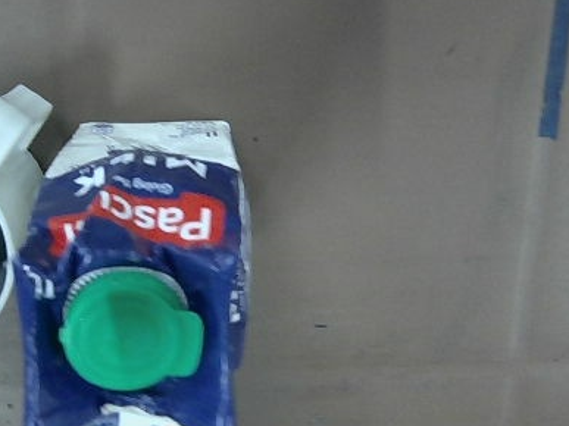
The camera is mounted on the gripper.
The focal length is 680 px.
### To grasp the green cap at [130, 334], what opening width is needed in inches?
1.4 in.

